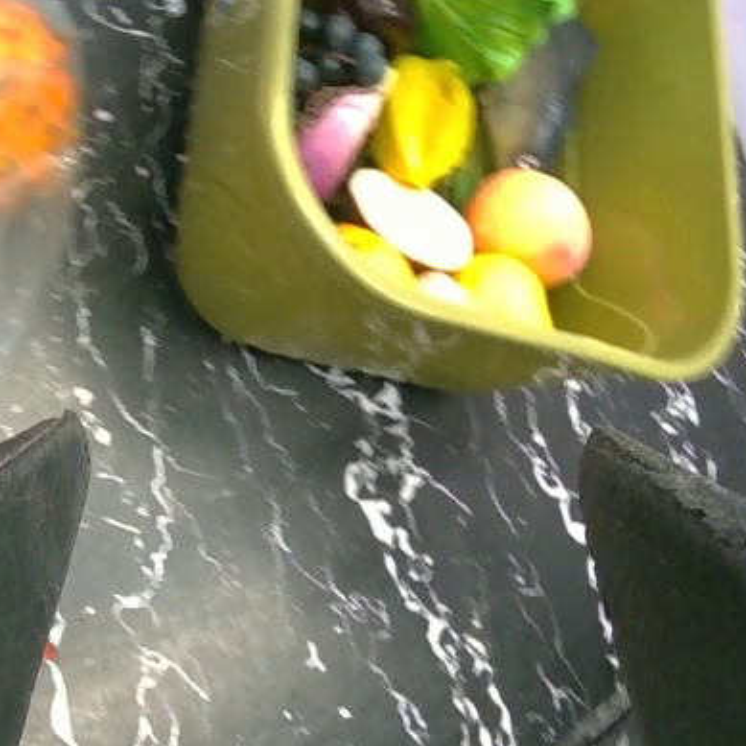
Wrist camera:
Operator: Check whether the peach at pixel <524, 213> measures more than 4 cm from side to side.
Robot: Yes.
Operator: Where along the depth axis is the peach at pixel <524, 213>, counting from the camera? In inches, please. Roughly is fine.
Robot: Roughly 19 in from the viewpoint.
